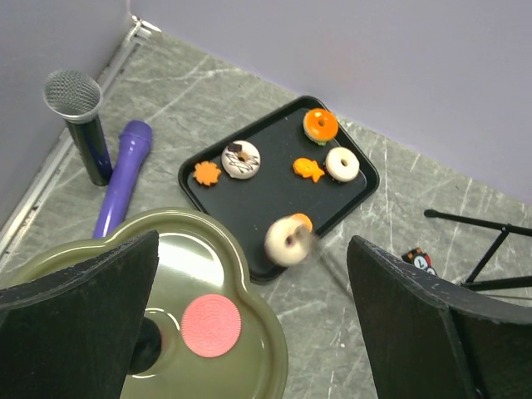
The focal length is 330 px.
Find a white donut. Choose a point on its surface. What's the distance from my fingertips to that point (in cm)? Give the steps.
Where the fingertips would meet: pixel (251, 240), depth ≈ 14.9 cm
White donut: pixel (241, 164), depth ≈ 55.8 cm
Forward = object depth − fingertip depth = 55.8 − 14.9 = 40.9 cm
Right of the fingertips ≈ -3.4 cm
Down from the fingertips ≈ -8.2 cm
Distance = √(forward² + right² + down²) = √(40.9² + (-3.4)² + (-8.2)²) = 41.9 cm
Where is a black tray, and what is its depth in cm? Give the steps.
Pixel: (250, 204)
Opposite edges: (241, 130), (322, 235)
Span in pixels = √((322 − 241)² + (235 − 130)²) = 133 px
Real span ≈ 24.0 cm
Distance = focal length × real span / span in pixels = 330 × 24.0 / 133 = 59.5 cm
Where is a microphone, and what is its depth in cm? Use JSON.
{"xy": [137, 135], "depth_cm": 50.2}
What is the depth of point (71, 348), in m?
0.08
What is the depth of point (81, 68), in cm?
52.0
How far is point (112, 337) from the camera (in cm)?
10.5
